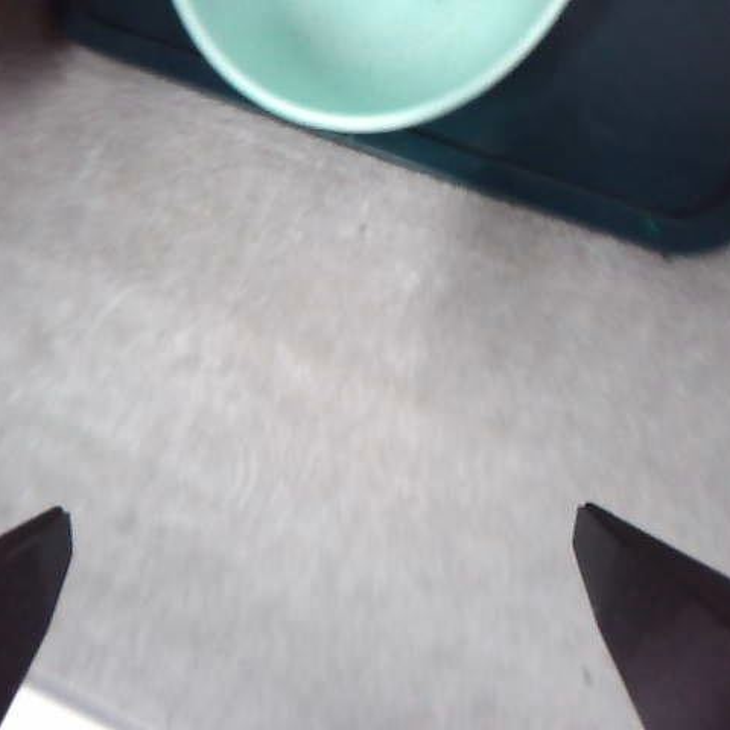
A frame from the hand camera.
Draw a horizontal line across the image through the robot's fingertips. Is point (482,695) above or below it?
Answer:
below
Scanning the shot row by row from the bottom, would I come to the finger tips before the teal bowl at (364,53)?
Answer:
yes
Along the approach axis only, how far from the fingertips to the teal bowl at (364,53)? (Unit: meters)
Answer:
0.155 m
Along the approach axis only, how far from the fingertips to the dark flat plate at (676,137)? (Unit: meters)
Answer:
0.129 m
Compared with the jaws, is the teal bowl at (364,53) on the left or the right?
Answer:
right
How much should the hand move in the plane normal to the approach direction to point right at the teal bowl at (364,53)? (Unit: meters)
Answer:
right by 0.014 m, then up by 0.086 m
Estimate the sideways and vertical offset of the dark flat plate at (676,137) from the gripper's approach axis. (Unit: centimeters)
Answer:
right by 11.3 cm, then up by 6.0 cm
